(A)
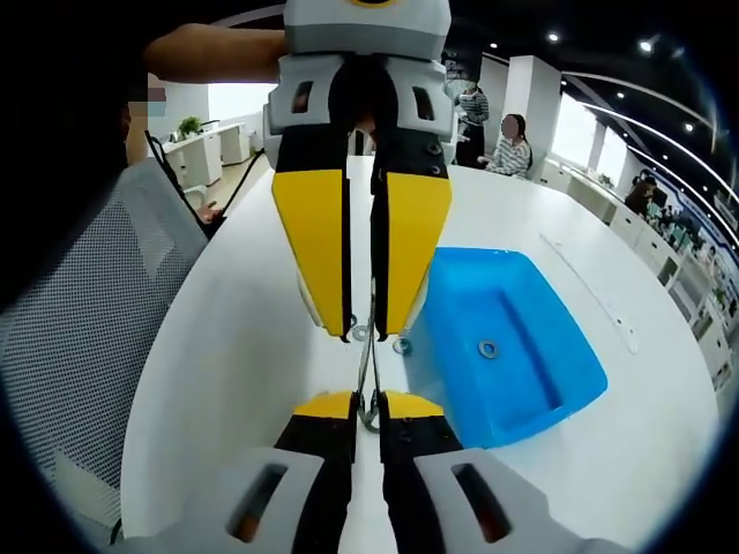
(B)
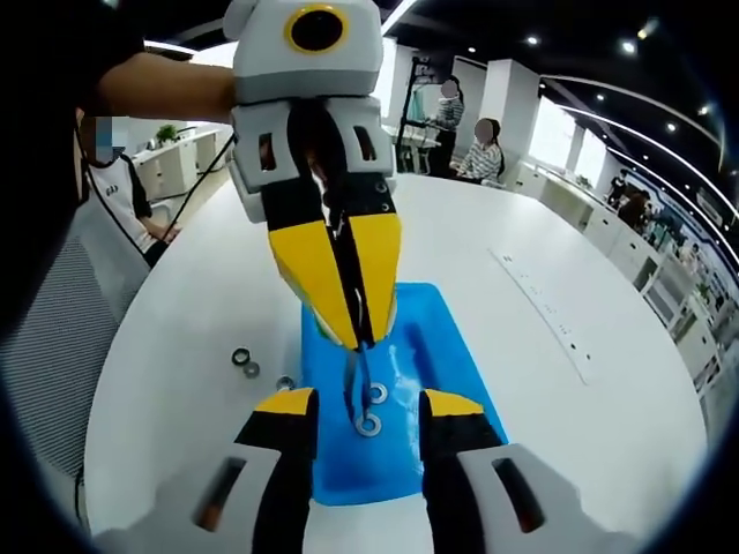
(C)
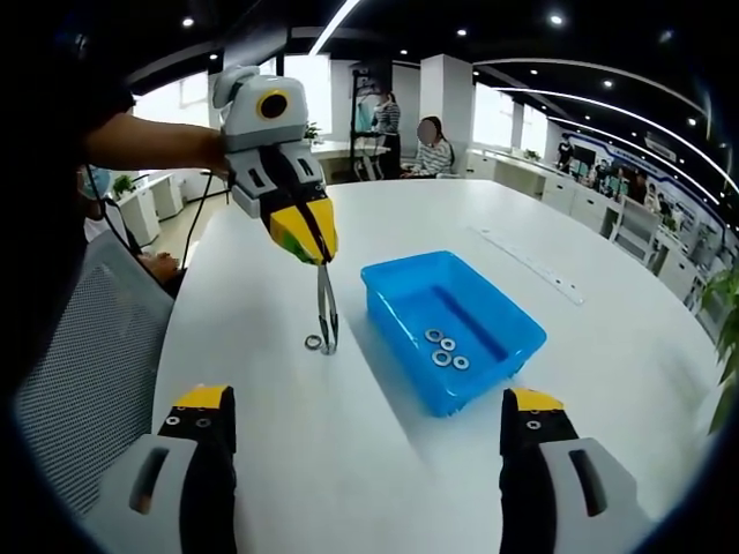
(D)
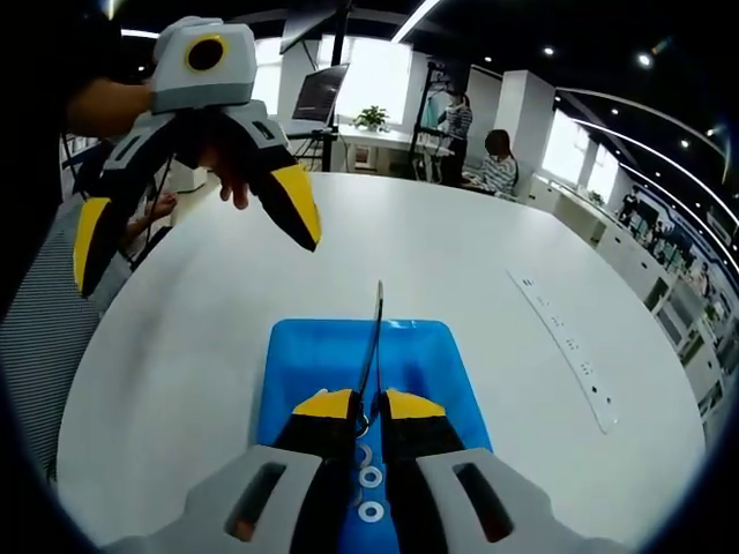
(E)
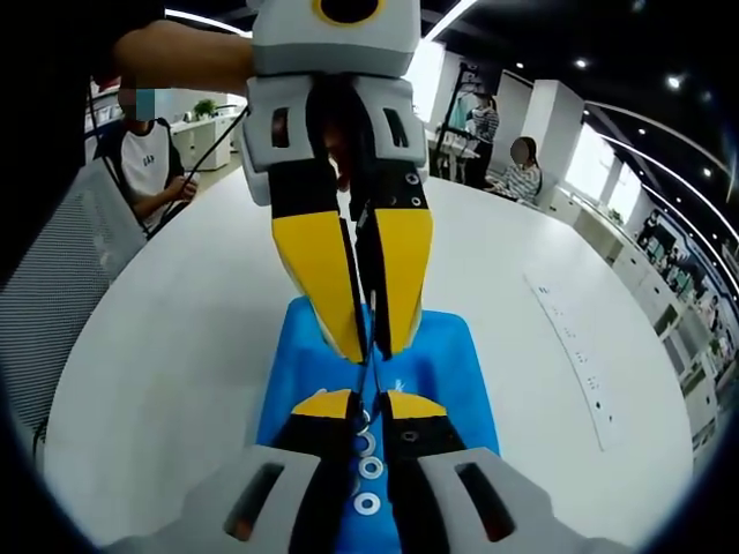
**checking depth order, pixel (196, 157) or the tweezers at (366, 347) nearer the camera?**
The tweezers at (366, 347)

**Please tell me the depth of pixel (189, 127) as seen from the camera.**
181.9 centimetres

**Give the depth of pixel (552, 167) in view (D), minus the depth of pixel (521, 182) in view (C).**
78.3 centimetres

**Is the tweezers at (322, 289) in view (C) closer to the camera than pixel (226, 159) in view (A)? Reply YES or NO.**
YES

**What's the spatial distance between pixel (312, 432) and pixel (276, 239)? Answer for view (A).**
27.5 centimetres

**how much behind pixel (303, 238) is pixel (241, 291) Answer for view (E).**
14.6 centimetres

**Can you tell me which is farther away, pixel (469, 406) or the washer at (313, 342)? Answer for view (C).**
The washer at (313, 342)

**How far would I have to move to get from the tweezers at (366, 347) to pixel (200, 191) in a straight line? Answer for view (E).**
290.2 centimetres

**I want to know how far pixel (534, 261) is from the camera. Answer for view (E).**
38.9 centimetres

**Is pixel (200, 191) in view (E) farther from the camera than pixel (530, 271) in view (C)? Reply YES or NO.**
YES

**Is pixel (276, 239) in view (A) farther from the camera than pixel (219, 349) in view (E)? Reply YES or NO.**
YES

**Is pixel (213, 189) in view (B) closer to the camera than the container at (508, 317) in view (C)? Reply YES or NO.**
NO

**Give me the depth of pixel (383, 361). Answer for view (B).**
21.3 centimetres

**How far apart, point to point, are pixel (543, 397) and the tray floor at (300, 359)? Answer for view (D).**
23.0 centimetres

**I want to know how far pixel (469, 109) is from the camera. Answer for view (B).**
325.5 centimetres

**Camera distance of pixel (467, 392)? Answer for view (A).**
13.1 centimetres

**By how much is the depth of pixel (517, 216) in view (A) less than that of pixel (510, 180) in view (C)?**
213.5 centimetres

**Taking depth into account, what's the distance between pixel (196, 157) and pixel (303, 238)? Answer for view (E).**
370.5 centimetres

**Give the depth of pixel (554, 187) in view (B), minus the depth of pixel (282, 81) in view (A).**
205.4 centimetres

